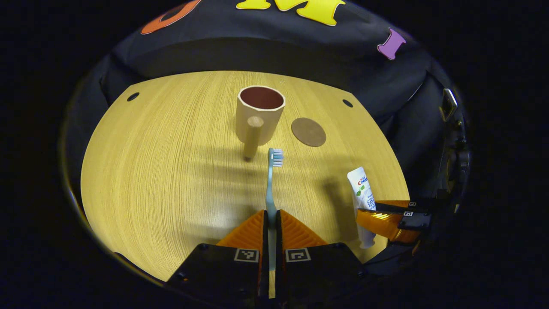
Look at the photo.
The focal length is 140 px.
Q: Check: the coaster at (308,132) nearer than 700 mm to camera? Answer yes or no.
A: Yes.
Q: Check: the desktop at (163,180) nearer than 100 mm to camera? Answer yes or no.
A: No.
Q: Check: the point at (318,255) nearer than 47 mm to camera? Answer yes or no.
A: No.
